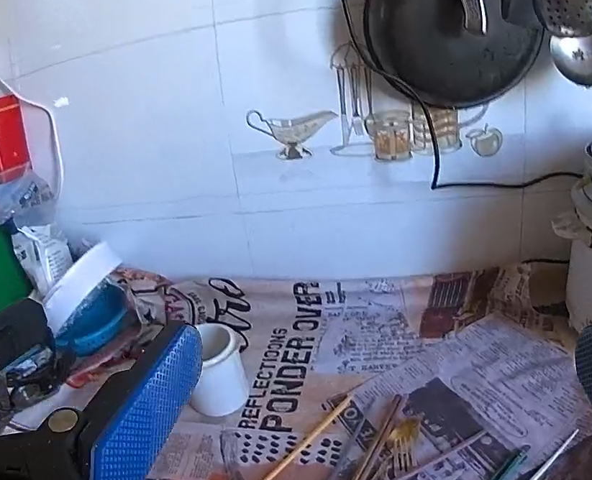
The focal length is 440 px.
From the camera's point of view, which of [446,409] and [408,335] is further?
[408,335]

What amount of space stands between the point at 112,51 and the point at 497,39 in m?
0.58

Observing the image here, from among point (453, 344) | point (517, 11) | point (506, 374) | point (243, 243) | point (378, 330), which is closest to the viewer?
point (517, 11)

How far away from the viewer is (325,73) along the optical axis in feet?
1.96

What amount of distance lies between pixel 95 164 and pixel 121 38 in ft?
0.73

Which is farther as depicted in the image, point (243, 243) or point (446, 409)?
point (243, 243)

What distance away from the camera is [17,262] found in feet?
2.21

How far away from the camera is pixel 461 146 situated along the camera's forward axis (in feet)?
1.98

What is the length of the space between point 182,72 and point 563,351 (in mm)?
693

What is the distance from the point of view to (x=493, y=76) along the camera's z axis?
1.641 ft

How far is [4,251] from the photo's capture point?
649 millimetres

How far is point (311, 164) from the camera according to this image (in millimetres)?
658

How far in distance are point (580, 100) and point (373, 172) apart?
33.9 centimetres

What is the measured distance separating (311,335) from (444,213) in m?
0.28

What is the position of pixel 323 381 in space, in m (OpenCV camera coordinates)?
(0.031, 0.191, 0.579)

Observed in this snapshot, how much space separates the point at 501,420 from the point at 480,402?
0.125 feet

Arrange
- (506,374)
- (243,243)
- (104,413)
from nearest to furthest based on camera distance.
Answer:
(104,413) < (506,374) < (243,243)

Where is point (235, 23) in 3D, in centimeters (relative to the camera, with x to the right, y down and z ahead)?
(-9.9, -30.8, 58.6)

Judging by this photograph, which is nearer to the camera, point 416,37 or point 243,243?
point 416,37

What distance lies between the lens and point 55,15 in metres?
0.62

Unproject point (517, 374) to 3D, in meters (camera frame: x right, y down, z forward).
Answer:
(0.281, 0.183, 0.512)

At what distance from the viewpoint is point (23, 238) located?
2.007 feet

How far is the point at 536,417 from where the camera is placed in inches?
17.30
